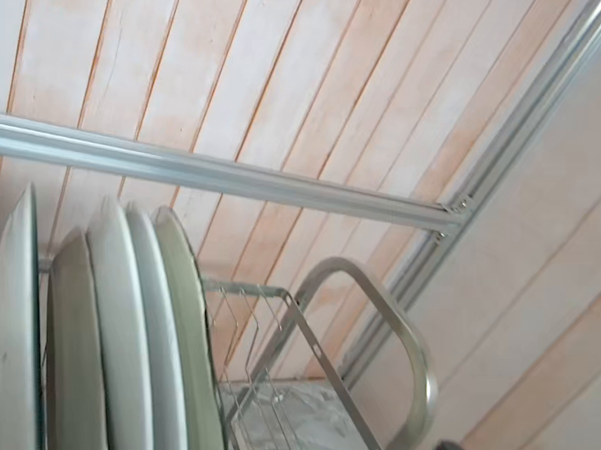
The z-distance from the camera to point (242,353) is 0.836 m.
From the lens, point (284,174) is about 0.656 m away.
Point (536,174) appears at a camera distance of 0.809 m.
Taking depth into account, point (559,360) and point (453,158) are 0.301 m apart.
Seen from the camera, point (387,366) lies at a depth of 0.968 m.
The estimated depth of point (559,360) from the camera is 0.767 m.
